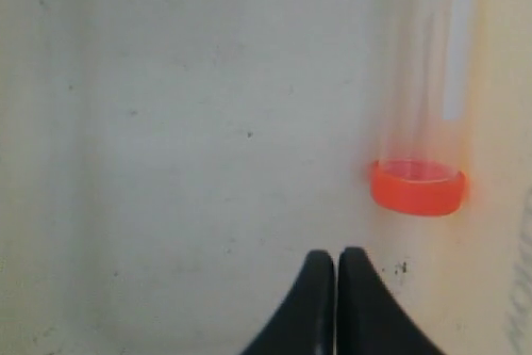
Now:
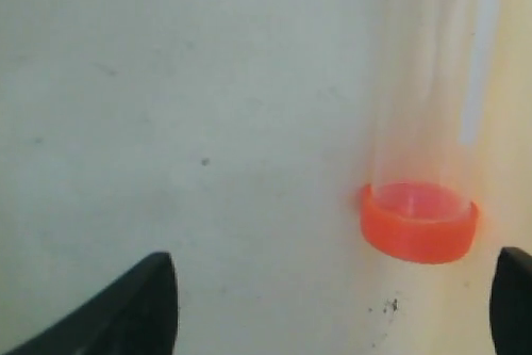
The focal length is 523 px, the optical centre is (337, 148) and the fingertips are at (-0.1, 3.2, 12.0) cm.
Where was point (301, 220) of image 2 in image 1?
[322, 186]
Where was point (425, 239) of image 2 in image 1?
[422, 195]
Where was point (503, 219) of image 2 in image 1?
[483, 180]
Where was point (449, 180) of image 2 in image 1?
[439, 150]
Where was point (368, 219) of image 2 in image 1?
[376, 183]
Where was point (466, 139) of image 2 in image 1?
[452, 118]
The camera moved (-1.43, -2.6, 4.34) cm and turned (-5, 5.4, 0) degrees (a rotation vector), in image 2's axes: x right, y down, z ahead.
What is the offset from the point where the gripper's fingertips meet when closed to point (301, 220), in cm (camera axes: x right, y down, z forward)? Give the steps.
Same point in image 1: (322, 186)
Lens distortion: small
Without the rotation = (322, 186) rotated by (5, -5.4, 0) degrees = (272, 140)
Disparity in y = 140 - 220 = -80 px
Pixels from centre = 140 - 148 = -8 px
Depth = (focal length * move down - pixels from centre * move ahead) / disparity = (523 * (-2.6) - (-8) * 4.34) / (-80) = (-1359.8 - (-34.72)) / (-80) = -1325.08 / (-80) = 16.6 cm
Right of the camera = (x - centre x) * depth / focal length = (301 - 337) * 16.6 / 523 = -1.1 cm
Down from the camera = (y - centre y) * depth / focal length = (220 - 148) * 16.6 / 523 = 2.3 cm
Offset = (right, down, depth) - fingertips = (-1.1, 2.3, 16.6) - (-0.1, 3.2, 12.0) = (-1.0, -0.9, 4.6) cm
Is that point where the fingertips would close? no
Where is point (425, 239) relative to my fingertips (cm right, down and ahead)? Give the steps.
Same point in image 1: (422, 195)
Lens distortion: small
Without the rotation = (422, 195) rotated by (5, -5.4, 0) degrees = (372, 149)
Disparity in y = 149 - 239 = -90 px
Pixels from centre = 149 - 148 = 1 px
Depth = (focal length * move down - pixels from centre * move ahead) / disparity = (523 * (-2.6) - 1 * 4.34) / (-90) = (-1359.8 - 4.34) / (-90) = -1364.14 / (-90) = 15.2 cm
Right of the camera = (x - centre x) * depth / focal length = (425 - 337) * 15.2 / 523 = 2.6 cm
Down from the camera = (y - centre y) * depth / focal length = (239 - 148) * 15.2 / 523 = 2.6 cm
Offset = (right, down, depth) - fingertips = (2.6, 2.6, 15.2) - (-0.1, 3.2, 12.0) = (2.7, -0.6, 3.2) cm
Is that point where the fingertips would close? no
